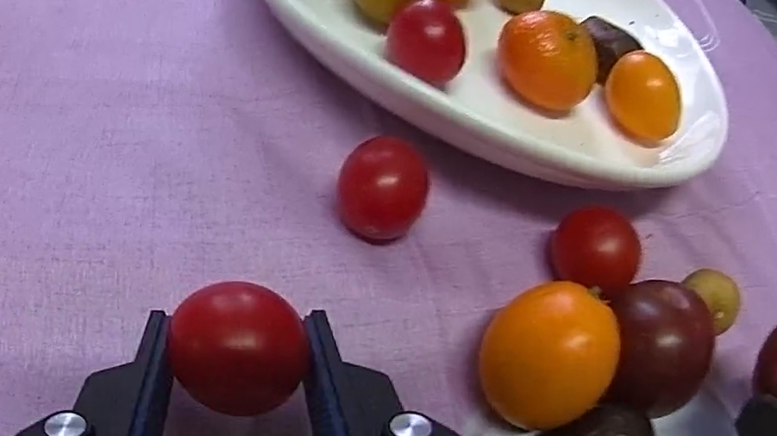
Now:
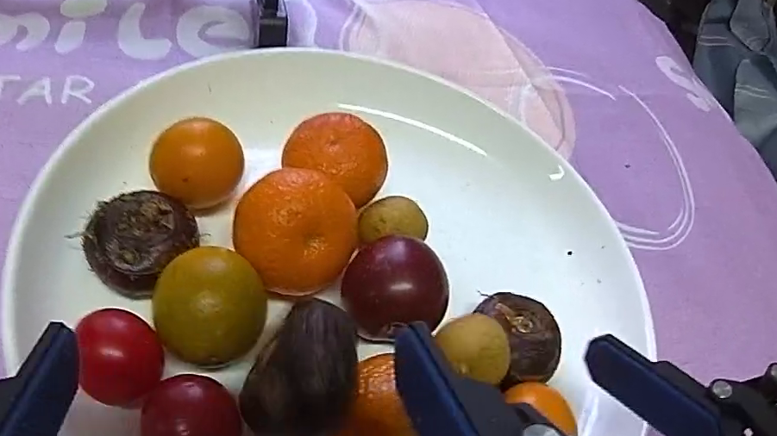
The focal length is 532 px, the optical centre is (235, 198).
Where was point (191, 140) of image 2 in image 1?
out of view
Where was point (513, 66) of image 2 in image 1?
out of view
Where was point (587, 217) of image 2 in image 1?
out of view
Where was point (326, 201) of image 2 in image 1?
out of view
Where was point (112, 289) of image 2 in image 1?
out of view
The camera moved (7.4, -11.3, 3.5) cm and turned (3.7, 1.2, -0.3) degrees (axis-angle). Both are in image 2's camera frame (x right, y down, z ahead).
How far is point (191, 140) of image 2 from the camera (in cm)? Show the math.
In image 1: out of view, so can't triangulate
Depth by eye ≈ 20.3 cm
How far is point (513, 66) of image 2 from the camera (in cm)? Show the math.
In image 1: out of view, so can't triangulate
Depth by eye ≈ 31.0 cm
